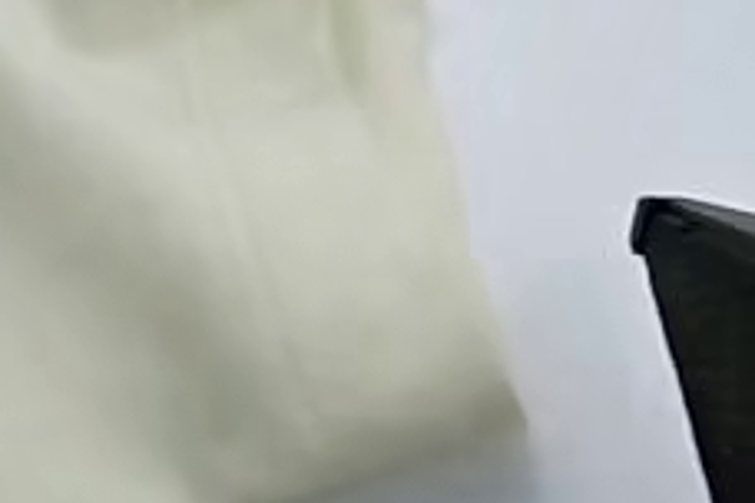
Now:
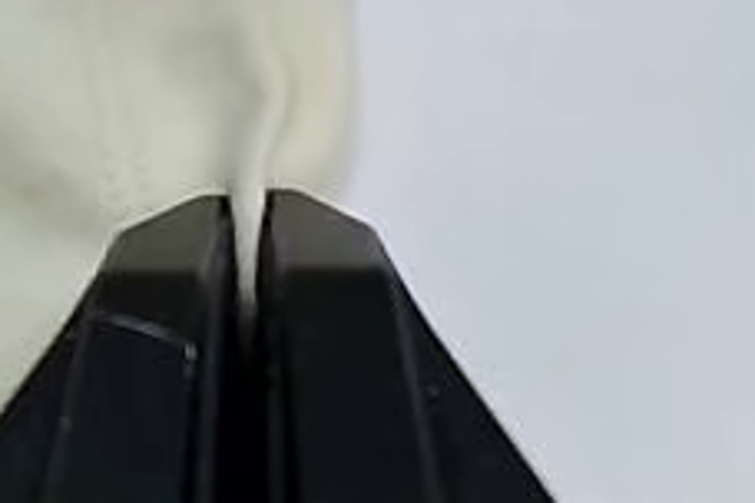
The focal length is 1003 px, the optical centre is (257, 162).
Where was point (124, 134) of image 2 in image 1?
[250, 225]
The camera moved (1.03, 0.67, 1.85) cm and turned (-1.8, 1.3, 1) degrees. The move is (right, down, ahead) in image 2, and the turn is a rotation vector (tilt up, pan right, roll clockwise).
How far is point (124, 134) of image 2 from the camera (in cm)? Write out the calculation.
Same point in image 1: (250, 225)
Lens distortion: small
With the camera's turn undone = (250, 225) rotated by (1.8, -1.3, -1) degrees = (228, 194)
Disparity in x = 228 - 124 = 104 px
Pixels from centre = 228 - 257 = -29 px
Depth = (focal length · move right - pixels from centre · move ahead) / disparity = (1003 · 1.03 - (-29) · 1.85) / 104 = (1033.09 - (-53.65)) / 104 = 1086.74 / 104 = 10.4 cm
